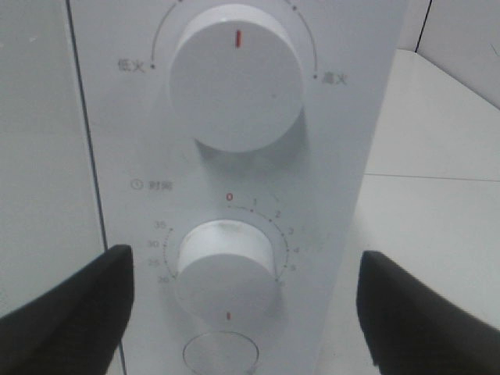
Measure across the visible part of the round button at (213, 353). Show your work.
Real span ≈ 3.4 cm
Edges: (183, 353), (258, 353)
Apparent span = 258 − 183 = 75 px
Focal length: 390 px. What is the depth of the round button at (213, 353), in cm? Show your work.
Distance from the camera = focal length × real span / apparent span = 390 × 3.4 / 75 = 17.7 cm
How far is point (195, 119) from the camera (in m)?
0.11
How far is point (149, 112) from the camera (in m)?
0.12
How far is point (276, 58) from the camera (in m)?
0.10
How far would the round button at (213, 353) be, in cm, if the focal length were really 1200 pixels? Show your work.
Distance from the camera = focal length × real span / apparent span = 1200 × 3.4 / 75 = 54.4 cm
